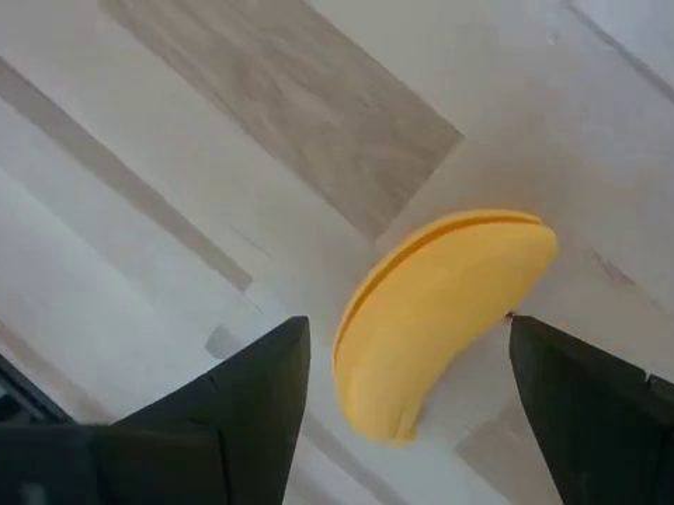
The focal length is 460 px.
From the lens, pixel (170,240) is about 185 millimetres away.
From the lens, pixel (384,303) is about 127 millimetres away.
From the lens, pixel (487,49) is about 126 millimetres away.
